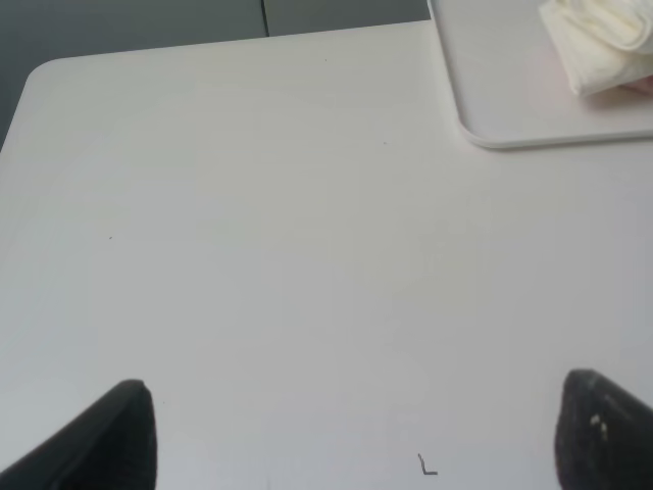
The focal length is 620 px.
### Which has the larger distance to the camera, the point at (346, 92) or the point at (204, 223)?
point at (346, 92)

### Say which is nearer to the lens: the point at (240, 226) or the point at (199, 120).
point at (240, 226)

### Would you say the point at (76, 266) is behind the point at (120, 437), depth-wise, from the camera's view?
yes

